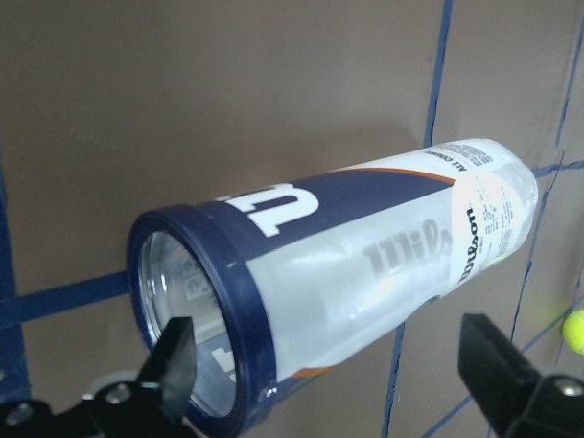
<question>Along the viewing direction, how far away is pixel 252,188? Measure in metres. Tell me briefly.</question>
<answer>Estimated at 0.204 m.</answer>
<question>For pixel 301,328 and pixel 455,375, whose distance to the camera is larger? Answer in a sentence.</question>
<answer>That's pixel 455,375.</answer>
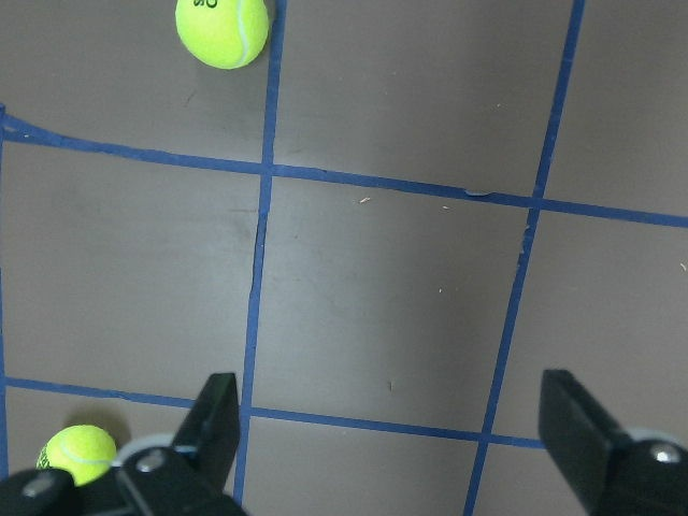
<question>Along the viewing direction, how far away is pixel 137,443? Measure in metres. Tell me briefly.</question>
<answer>Estimated at 0.503 m.</answer>
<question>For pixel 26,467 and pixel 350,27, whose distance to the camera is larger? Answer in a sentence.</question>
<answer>That's pixel 26,467.</answer>
